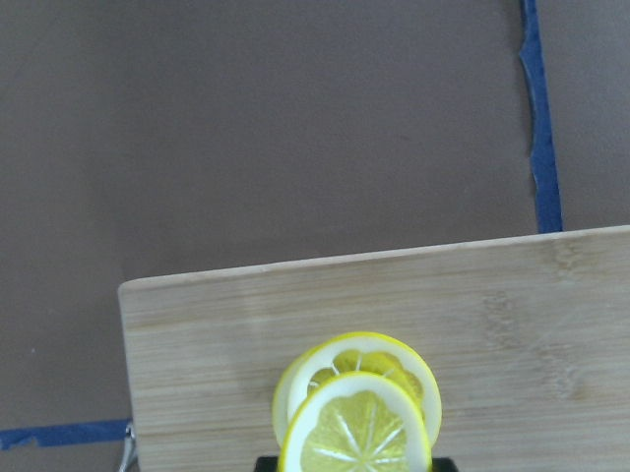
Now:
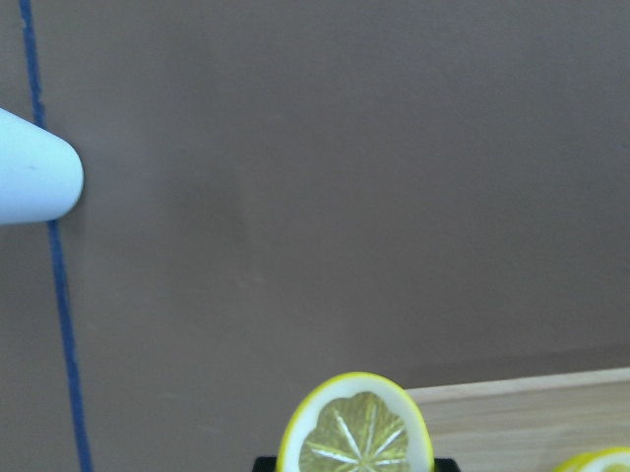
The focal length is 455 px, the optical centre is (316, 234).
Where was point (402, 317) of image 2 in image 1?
[151, 190]
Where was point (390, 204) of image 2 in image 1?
[143, 48]
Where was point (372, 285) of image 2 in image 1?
[117, 150]
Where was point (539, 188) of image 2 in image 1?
[317, 36]
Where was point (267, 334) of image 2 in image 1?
out of view
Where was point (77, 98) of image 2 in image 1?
out of view
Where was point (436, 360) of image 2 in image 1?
[188, 242]
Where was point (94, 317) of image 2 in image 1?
out of view
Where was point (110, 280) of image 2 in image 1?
out of view
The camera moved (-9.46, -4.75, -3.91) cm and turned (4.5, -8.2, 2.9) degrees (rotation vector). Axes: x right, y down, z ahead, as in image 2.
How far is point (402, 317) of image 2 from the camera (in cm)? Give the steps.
Same point in image 1: (151, 190)
Lens distortion: small
With the camera's turn undone = (151, 190) rotated by (-4.5, 8.2, -2.9) degrees = (221, 233)
Disparity in x = 221 - 402 = -181 px
Pixels from centre = 221 - 316 = -95 px
Depth = (focal length × move right - pixels from centre × move ahead) / disparity = (455 × (-9.46) - (-95) × (-3.91)) / (-181) = (-4304.3 - 371.45) / (-181) = -4675.75 / (-181) = 25.8 cm
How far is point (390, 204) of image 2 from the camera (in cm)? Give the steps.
Same point in image 1: (143, 48)
Lens distortion: small
With the camera's turn undone = (143, 48) rotated by (-4.5, 8.2, -2.9) degrees = (210, 102)
Disparity in x = 210 - 390 = -180 px
Pixels from centre = 210 - 316 = -106 px
Depth = (focal length × move right - pixels from centre × move ahead) / disparity = (455 × (-9.46) - (-106) × (-3.91)) / (-180) = (-4304.3 - 414.46) / (-180) = -4718.76 / (-180) = 26.2 cm
